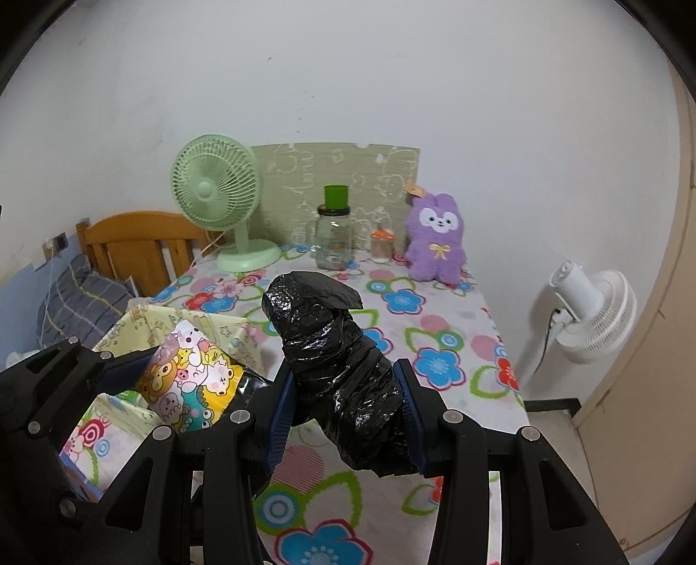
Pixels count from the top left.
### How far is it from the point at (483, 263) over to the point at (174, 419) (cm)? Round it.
75 cm.

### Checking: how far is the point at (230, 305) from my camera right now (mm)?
476 mm.

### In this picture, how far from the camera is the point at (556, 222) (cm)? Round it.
56 cm.

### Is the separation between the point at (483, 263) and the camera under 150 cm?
Yes.

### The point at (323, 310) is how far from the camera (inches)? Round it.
4 in.

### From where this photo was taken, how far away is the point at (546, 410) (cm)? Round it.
98 cm.

